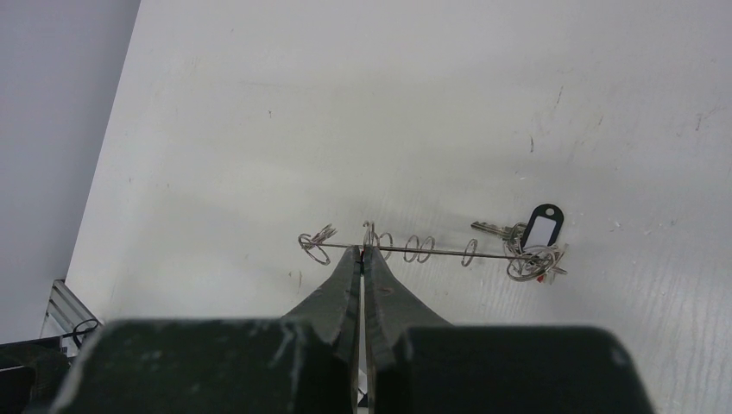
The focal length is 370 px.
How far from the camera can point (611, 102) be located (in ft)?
0.887

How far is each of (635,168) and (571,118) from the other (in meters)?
0.058

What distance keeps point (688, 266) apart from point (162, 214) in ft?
2.083

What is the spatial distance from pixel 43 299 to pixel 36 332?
0.245 feet

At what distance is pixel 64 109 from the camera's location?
0.717m

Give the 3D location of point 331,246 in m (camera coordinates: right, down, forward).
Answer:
(-0.037, 0.038, 0.394)

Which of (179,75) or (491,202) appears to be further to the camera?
(179,75)

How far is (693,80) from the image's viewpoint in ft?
0.807

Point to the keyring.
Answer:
[416,250]

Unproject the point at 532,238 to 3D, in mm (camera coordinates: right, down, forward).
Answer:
(128, 22, 287)

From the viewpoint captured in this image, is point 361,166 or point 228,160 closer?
point 361,166

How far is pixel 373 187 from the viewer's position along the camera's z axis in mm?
374

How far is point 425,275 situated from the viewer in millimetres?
331

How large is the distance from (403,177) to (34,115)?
748 mm

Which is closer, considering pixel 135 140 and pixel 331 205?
pixel 331 205

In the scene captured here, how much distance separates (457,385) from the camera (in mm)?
30

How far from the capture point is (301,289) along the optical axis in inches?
16.07

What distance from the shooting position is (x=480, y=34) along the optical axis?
334 millimetres
